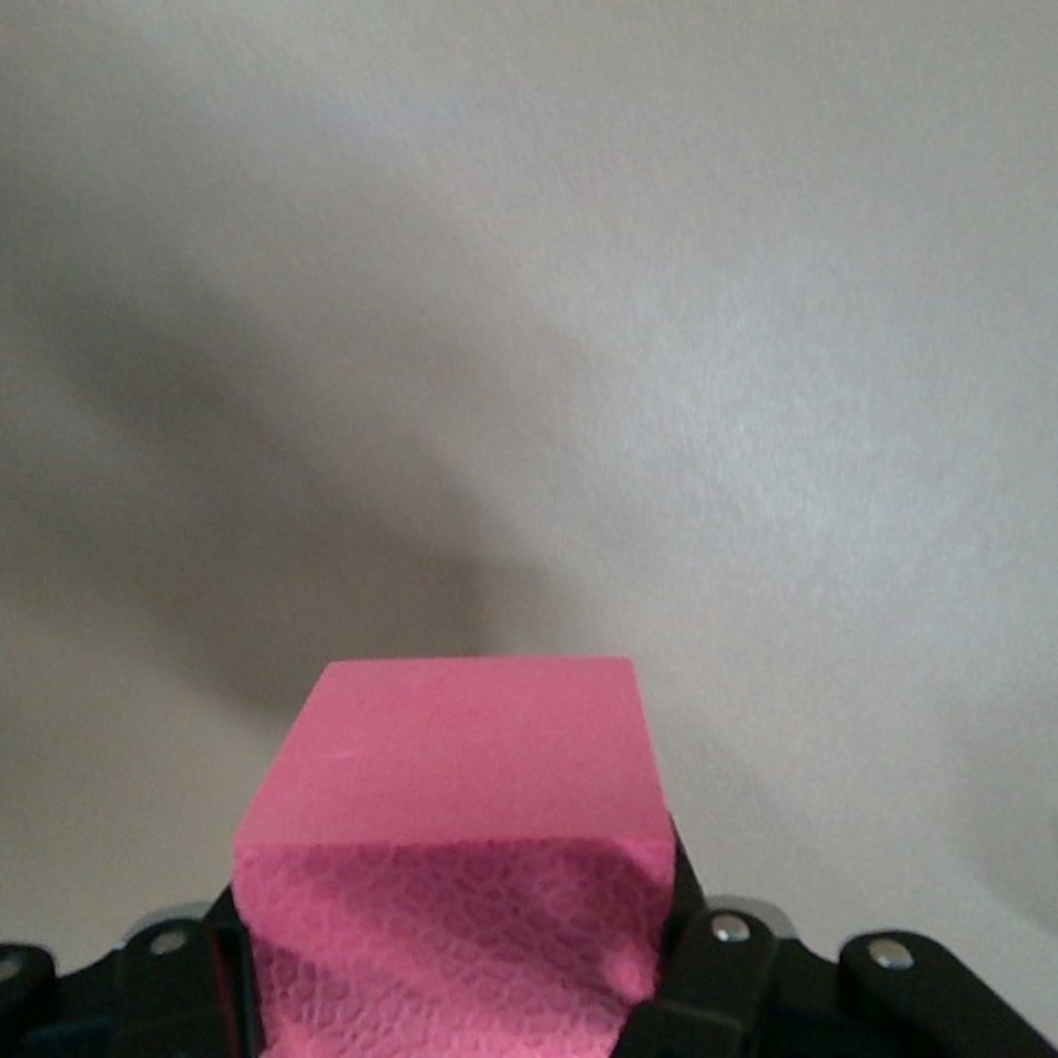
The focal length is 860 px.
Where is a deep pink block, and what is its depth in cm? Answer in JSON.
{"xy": [455, 843], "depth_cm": 11.0}
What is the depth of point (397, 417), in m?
0.228
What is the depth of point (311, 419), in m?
0.228
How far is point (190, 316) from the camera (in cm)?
22.2
